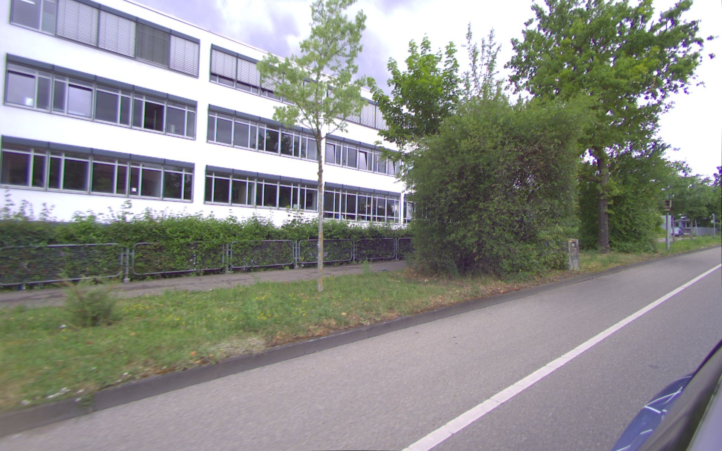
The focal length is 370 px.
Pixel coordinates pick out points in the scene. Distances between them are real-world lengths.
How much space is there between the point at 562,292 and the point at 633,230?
1364 centimetres

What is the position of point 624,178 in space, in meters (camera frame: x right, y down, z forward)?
(13.50, -2.08, 18.76)

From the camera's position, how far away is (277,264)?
12280 millimetres

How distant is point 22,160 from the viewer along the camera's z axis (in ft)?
71.1

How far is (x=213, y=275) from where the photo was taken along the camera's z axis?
10.1 meters

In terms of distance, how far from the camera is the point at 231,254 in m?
11.2

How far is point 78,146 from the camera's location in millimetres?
18730

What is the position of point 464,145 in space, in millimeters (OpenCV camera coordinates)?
(2379, -1587, 8153)

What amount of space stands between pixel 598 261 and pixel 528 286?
24.8 feet

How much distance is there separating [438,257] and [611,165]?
15730 mm

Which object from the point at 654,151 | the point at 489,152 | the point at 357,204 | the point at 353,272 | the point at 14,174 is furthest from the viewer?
the point at 357,204

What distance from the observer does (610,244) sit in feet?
57.0

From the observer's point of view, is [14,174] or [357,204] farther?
[357,204]

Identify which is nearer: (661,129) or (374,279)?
(374,279)

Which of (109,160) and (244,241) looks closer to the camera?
(244,241)

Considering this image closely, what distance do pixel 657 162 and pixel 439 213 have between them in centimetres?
1474

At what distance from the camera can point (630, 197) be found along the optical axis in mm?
18108

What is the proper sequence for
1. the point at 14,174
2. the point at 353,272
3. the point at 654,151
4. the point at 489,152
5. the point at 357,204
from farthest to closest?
the point at 357,204 > the point at 14,174 > the point at 654,151 > the point at 353,272 > the point at 489,152

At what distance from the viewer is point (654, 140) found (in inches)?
725

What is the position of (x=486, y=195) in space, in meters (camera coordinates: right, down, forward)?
(3.10, -0.60, 8.92)

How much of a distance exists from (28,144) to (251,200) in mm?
11475

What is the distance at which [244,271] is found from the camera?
11.7 meters

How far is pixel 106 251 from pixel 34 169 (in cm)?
1869
